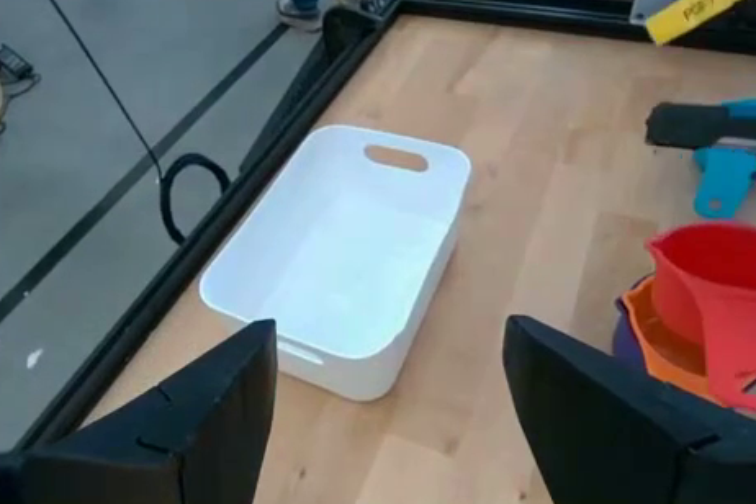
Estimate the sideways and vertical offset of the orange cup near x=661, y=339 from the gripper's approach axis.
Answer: 0.173 m to the right / 0.099 m down
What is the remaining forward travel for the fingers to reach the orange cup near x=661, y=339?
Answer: 0.174 m
